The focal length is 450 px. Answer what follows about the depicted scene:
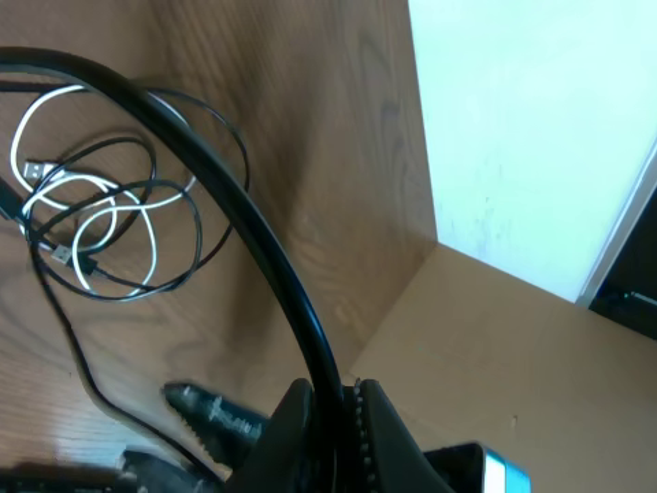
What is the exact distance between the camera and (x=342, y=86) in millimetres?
585

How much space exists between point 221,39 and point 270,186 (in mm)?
189

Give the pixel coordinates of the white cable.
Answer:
(153,241)

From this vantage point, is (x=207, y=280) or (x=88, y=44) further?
(x=207, y=280)

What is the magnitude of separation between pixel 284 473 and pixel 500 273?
1100 millimetres

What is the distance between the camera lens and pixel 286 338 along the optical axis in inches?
30.11

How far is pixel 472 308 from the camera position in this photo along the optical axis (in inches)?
41.25

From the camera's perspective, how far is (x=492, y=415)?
3.027 feet

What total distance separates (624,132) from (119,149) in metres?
0.613

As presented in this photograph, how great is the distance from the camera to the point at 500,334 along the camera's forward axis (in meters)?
0.999

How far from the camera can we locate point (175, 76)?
1.307 ft

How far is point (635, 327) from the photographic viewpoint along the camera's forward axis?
3.057 feet

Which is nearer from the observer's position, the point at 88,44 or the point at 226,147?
the point at 88,44

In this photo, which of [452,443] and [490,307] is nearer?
[452,443]

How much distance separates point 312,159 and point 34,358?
15.13 inches

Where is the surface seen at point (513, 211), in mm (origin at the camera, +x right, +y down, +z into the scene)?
(363, -68, 863)

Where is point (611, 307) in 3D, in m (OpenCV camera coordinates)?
(0.626, 0.135, 0.966)

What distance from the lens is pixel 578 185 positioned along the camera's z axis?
2.324ft
